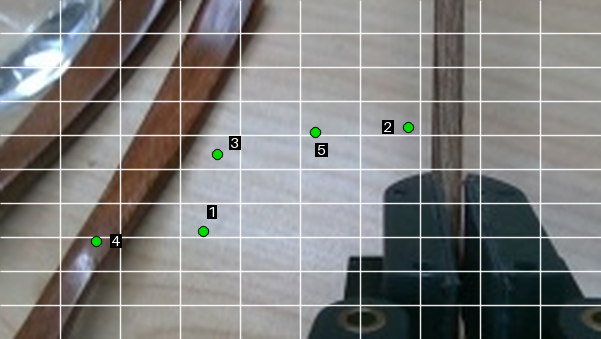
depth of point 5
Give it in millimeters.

149

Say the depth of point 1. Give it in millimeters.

144

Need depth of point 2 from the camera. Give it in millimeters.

143

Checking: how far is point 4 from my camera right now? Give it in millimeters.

140

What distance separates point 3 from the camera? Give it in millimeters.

152

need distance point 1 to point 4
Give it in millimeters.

23

